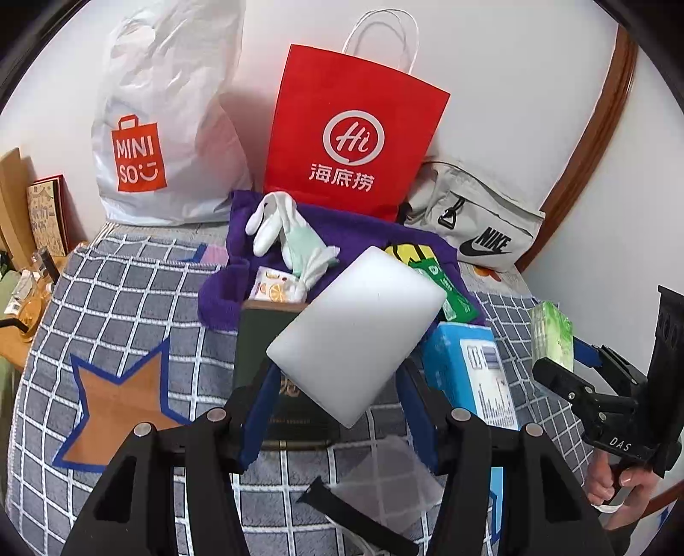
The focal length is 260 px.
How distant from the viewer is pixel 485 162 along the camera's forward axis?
0.46 meters

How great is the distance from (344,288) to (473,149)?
0.53 m

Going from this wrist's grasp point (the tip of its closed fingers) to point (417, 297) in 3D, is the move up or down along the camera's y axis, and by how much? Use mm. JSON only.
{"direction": "up", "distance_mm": 34}

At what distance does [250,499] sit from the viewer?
16.1cm

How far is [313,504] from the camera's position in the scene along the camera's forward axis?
0.17 m

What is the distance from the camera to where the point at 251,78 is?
30.3cm

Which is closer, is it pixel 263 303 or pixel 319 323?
pixel 319 323

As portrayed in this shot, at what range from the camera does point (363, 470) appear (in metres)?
0.20

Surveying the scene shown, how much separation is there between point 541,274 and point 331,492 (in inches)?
30.49

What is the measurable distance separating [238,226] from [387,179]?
22.9 cm

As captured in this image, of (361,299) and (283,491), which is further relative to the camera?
(283,491)

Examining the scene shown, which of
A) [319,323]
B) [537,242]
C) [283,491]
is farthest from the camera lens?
[537,242]

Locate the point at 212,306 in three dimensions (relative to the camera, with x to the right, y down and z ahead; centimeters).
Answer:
(-12.1, 0.9, 23.4)

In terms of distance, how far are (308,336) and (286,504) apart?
16.8cm

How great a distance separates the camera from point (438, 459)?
6.3 centimetres

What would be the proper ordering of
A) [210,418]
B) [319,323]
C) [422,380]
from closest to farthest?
[210,418] < [422,380] < [319,323]

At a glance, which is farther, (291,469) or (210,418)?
(291,469)

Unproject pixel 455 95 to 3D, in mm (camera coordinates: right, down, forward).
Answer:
(223, -381, 350)

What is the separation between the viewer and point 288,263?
0.32 metres

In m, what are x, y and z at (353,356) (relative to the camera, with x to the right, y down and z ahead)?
(0.007, 0.025, 0.111)

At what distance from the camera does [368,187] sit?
37.7 cm

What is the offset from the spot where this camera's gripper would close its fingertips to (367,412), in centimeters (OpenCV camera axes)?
(2.9, 8.0, 11.5)

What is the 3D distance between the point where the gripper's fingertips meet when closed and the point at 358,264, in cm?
5.2

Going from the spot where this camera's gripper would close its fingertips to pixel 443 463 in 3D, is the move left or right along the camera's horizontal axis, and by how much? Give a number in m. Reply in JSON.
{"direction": "right", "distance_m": 0.032}

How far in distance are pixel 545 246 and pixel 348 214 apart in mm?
625

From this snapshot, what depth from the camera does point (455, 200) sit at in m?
0.41

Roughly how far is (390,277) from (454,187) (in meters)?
0.37
